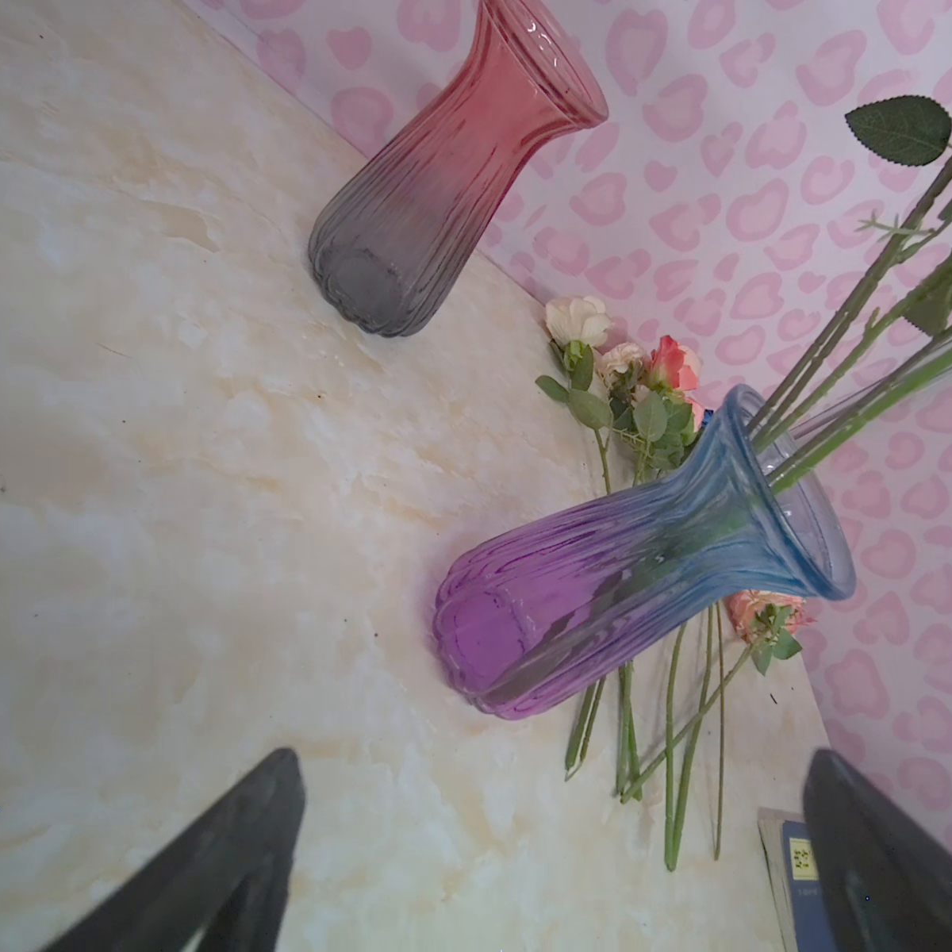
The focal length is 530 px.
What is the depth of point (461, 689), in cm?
31.4
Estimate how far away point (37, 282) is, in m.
0.258
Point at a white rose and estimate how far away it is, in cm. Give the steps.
Pixel: (576, 315)
Opposite edges: (546, 322), (610, 322)
Span in pixels = 610 - 546 = 64 px
True span ~ 7.3 cm
Depth = focal length * true span / span in pixels = 530 * 7.3 / 64 = 60.5 cm
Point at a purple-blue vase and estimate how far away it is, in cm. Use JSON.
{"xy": [586, 583], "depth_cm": 27.6}
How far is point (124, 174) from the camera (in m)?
0.318
